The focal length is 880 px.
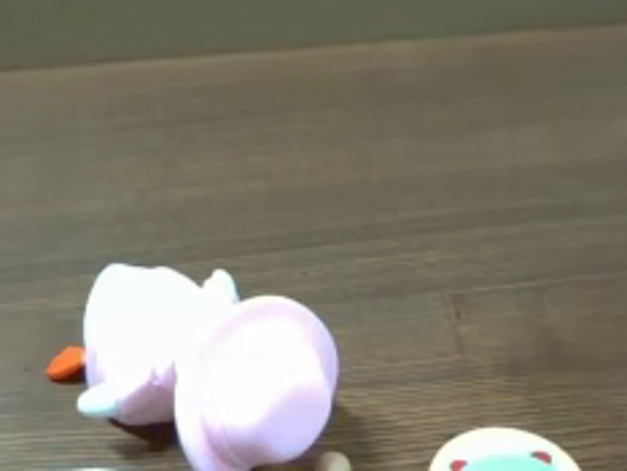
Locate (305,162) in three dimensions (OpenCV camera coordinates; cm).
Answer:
(-0.5, -4.1, 48.5)

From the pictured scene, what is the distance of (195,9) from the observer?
594 mm

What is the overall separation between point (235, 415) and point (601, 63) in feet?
1.302

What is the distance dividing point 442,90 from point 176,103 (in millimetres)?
170

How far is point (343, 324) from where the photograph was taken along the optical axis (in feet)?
1.236

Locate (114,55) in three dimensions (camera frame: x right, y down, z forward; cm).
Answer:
(-14.2, -12.9, 60.9)

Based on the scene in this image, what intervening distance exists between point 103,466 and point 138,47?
36.4cm

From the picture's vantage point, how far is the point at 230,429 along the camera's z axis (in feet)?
0.924

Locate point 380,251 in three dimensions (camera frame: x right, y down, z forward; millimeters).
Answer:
(31, 7, 417)

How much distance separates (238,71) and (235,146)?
0.104m

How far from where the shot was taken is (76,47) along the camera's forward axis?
60.4 cm

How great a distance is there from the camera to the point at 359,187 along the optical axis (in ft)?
1.524

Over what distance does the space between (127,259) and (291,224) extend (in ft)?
0.271

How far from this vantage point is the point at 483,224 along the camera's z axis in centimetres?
43.2

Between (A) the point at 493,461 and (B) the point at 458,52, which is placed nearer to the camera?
(A) the point at 493,461

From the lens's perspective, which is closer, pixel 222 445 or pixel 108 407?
pixel 222 445

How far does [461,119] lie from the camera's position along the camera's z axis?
518mm

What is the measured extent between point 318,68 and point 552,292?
0.263 metres

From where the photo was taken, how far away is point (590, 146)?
1.599ft

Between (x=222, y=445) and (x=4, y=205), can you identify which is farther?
(x=4, y=205)

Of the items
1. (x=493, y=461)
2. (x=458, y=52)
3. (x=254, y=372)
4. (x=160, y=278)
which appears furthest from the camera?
(x=458, y=52)

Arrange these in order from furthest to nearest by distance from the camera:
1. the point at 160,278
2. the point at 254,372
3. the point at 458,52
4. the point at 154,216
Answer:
the point at 458,52 > the point at 154,216 > the point at 160,278 > the point at 254,372

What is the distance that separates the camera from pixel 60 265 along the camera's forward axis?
0.420 meters
